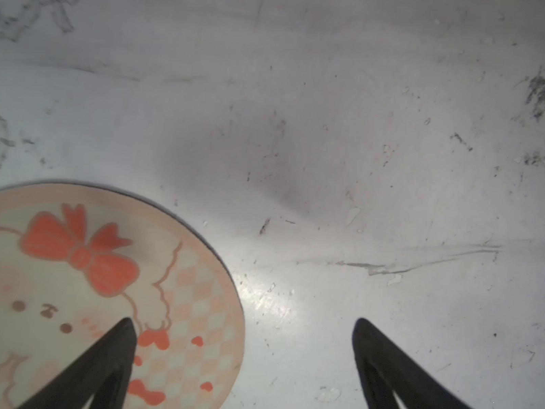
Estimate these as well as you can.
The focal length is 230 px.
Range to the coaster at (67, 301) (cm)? The camera is 10.9 centimeters from the coaster at (67, 301).
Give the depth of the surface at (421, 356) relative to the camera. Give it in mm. Looks like 183 millimeters.
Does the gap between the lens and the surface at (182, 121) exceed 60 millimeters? yes
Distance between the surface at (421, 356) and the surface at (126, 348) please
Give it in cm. Just about 20.0 centimeters.
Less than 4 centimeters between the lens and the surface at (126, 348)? no
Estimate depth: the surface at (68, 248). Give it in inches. Depth: 4.1 inches.
